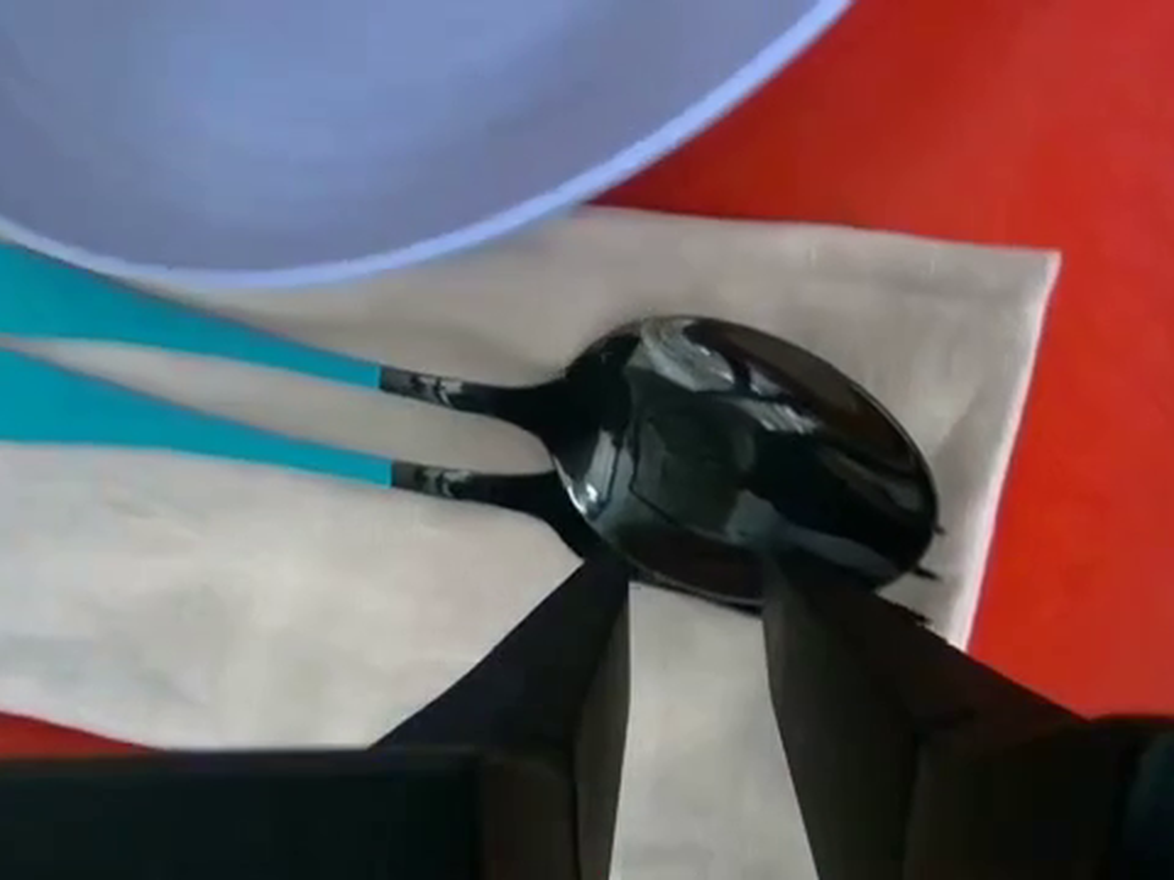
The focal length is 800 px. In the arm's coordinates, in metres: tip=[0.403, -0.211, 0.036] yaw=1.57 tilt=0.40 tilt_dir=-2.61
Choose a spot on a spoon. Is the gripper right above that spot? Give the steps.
Spoon: pixel (739, 465)
Spot straight below the gripper: (701, 561)
Offset right in the picture ≈ 0.006 m
Offset up in the picture ≈ 0.015 m
Picture right, in the arm's axes = (cos(yaw), sin(yaw)) = (cos(1.57), sin(1.57)) = (0.001, 1.000)
Picture up, in the arm's axes = (-sin(yaw), cos(yaw)) = (-1.000, 0.001)
Move = offset right * picture right + offset up * picture up = 0.006 * (0.001, 1.000) + 0.015 * (-1.000, 0.001) = (-0.015, 0.006) m
Target = tip + move = (0.403, -0.211) + (-0.015, 0.006) = (0.388, -0.205) m
Distance to move = sqrt((-0.015)^2 + 0.006^2) = 0.016 m
Lined up (within 0.02 m)? 0.016 < 0.02, so yes
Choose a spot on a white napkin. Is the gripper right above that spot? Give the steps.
White napkin: pixel (147, 597)
Spot straight below the gripper: (701, 561)
Offset right in the picture ≈ -0.115 m
Offset up in the picture ≈ -0.014 m
Picture right, in the arm's axes = (cos(yaw), sin(yaw)) = (cos(1.57), sin(1.57)) = (0.001, 1.000)
Picture up, in the arm's axes = (-sin(yaw), cos(yaw)) = (-1.000, 0.001)
Move = offset right * picture right + offset up * picture up = -0.115 * (0.001, 1.000) + (-0.014) * (-1.000, 0.001) = (0.014, -0.115) m
Target = tip + move = (0.403, -0.211) + (0.014, -0.115) = (0.417, -0.326) m
Distance to move = sqrt(0.014^2 + (-0.115)^2) = 0.116 m
Lined up (within 0.02 m)? 0.116 >= 0.02, so no
